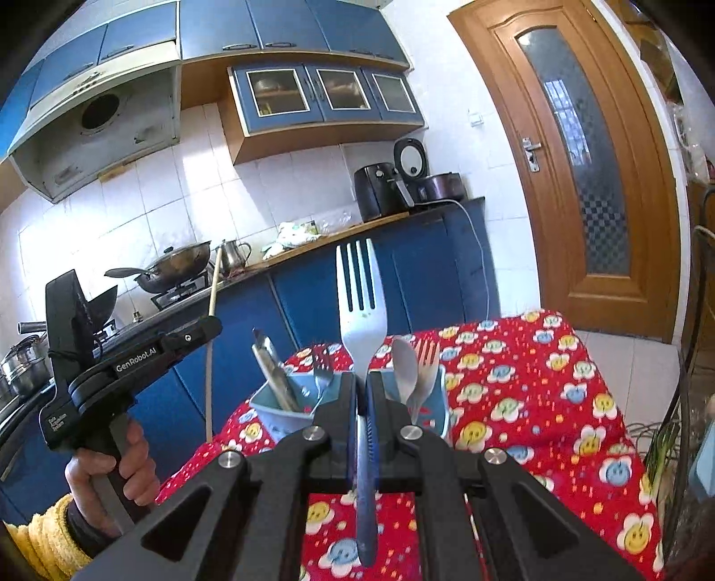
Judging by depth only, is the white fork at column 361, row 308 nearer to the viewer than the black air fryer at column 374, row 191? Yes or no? Yes
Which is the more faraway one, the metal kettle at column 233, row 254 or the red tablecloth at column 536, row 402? The metal kettle
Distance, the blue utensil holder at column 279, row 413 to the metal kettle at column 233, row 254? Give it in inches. ~40.5 inches
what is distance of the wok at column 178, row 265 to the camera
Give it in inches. ~29.7 inches
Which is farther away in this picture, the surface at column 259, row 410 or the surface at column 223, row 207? The surface at column 223, row 207
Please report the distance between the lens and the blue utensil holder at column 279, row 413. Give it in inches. ~9.1 inches
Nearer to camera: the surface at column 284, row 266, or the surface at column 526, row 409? The surface at column 526, row 409
